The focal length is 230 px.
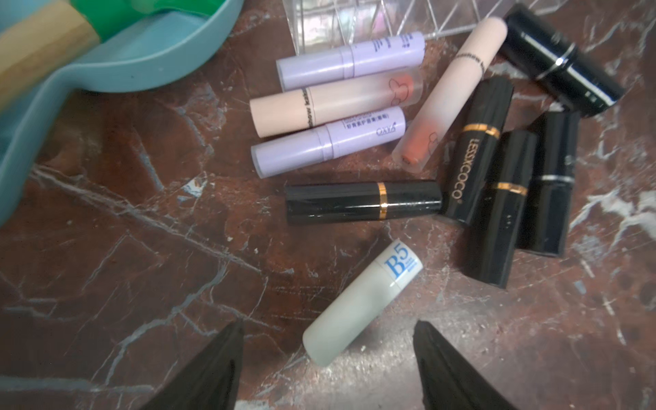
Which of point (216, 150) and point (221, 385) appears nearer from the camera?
point (221, 385)

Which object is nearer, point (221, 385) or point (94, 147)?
point (221, 385)

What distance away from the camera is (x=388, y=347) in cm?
12.7

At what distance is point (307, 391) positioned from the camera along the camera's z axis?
12.3 centimetres

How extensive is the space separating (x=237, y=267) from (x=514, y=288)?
0.526 feet

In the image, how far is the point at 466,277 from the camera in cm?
13.4

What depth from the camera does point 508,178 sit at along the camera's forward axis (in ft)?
0.40

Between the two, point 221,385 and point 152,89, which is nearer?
point 221,385

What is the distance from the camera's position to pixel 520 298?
0.14m

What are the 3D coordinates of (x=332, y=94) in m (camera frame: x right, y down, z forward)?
(0.003, -0.053, 0.119)

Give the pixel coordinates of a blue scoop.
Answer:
(117, 59)

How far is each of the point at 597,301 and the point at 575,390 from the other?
0.164 ft

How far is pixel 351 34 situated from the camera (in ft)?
0.45

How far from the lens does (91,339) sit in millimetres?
118

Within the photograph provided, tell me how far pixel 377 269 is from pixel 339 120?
7.5 centimetres

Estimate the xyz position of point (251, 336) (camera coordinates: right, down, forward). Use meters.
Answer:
(-0.040, 0.066, 0.123)

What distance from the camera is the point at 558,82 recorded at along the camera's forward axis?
0.14m

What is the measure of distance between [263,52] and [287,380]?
17.3 centimetres
